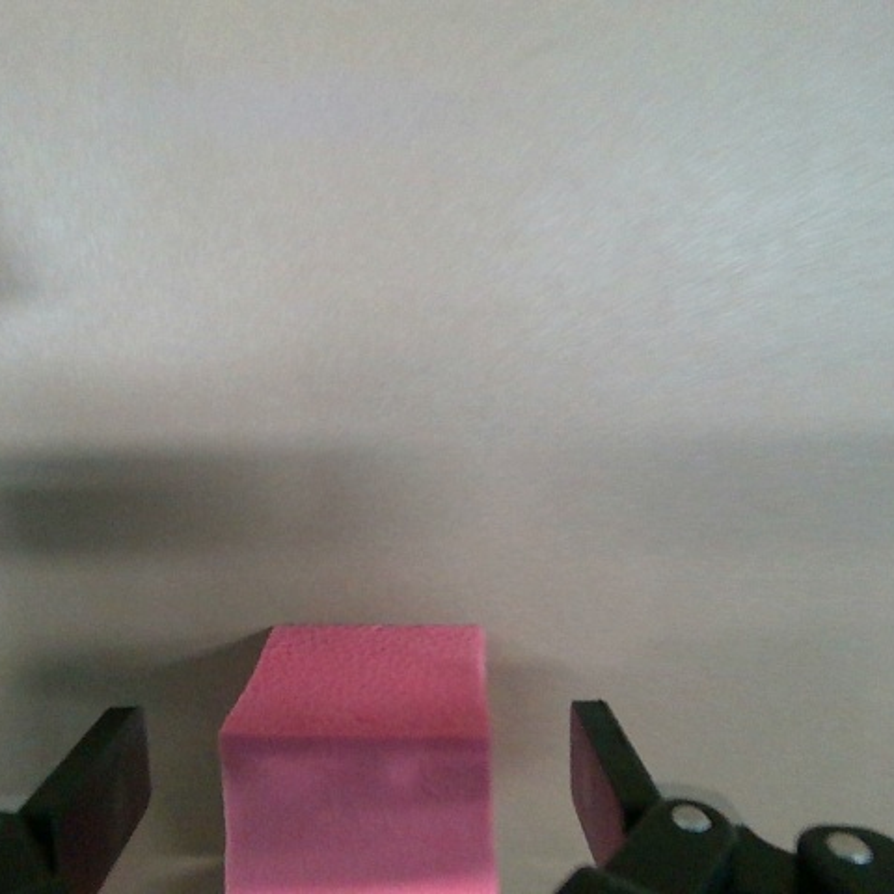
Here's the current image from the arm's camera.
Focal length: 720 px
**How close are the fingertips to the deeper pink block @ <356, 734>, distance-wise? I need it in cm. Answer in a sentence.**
The Euclidean distance from the gripper fingertips to the deeper pink block @ <356, 734> is 2.0 cm.

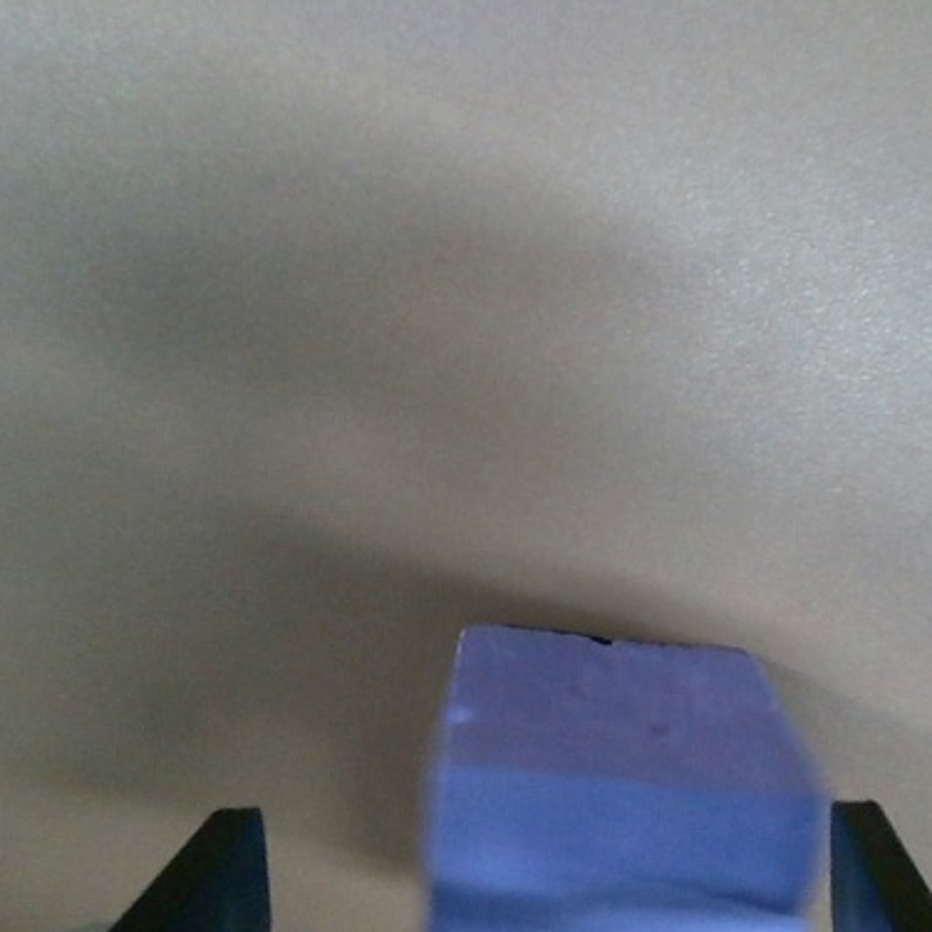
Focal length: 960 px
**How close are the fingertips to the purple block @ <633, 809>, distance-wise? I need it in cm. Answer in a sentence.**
The Euclidean distance from the gripper fingertips to the purple block @ <633, 809> is 3.3 cm.

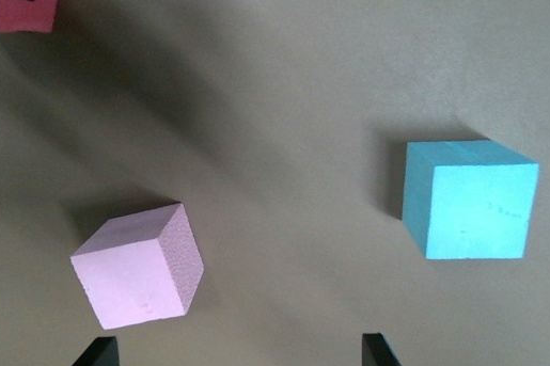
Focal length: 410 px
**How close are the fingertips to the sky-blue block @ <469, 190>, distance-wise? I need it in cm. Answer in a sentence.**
The Euclidean distance from the gripper fingertips to the sky-blue block @ <469, 190> is 15.7 cm.

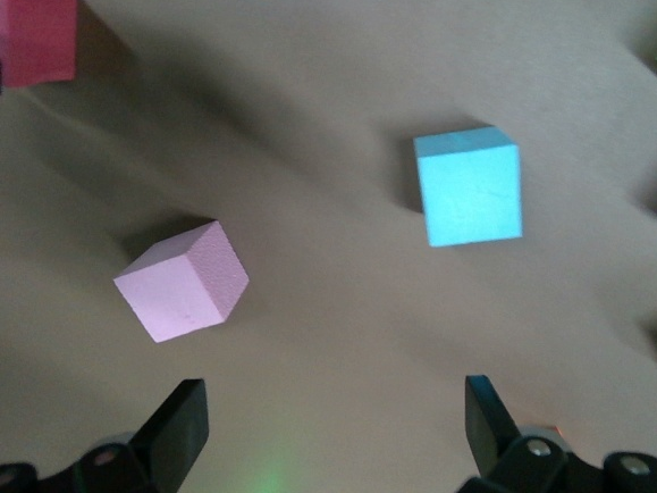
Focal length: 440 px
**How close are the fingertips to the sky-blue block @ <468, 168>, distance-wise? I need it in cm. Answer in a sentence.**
The Euclidean distance from the gripper fingertips to the sky-blue block @ <468, 168> is 15.4 cm.

